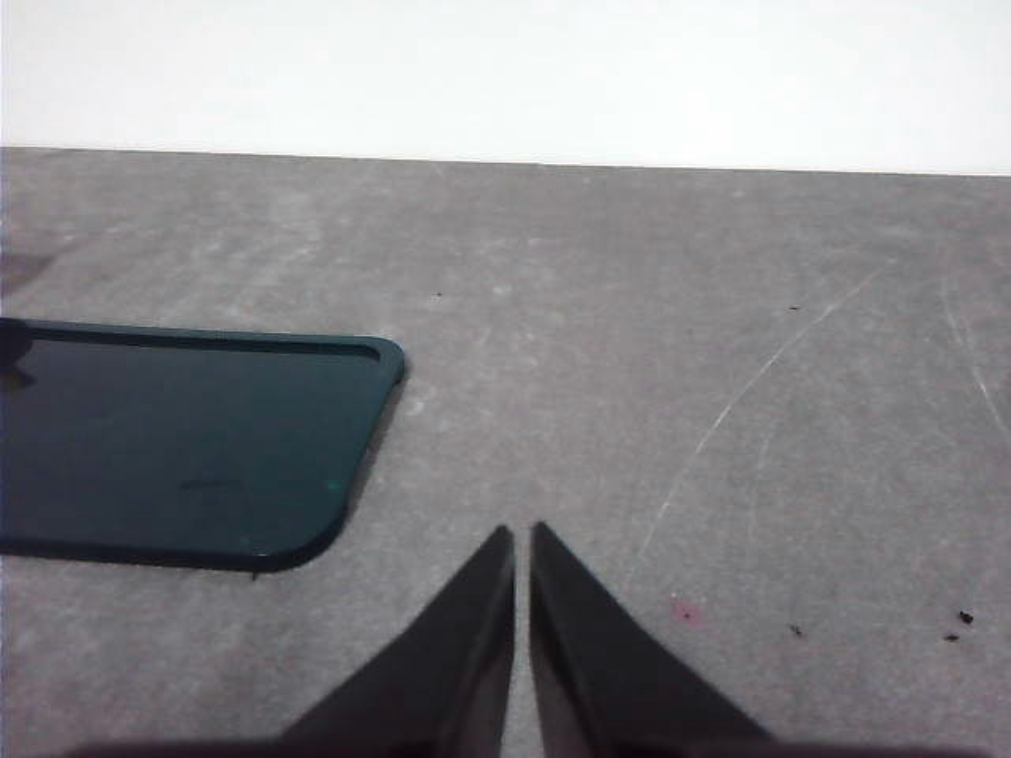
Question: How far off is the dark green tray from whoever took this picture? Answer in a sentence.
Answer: The distance between the lens and the dark green tray is 0.330 m.

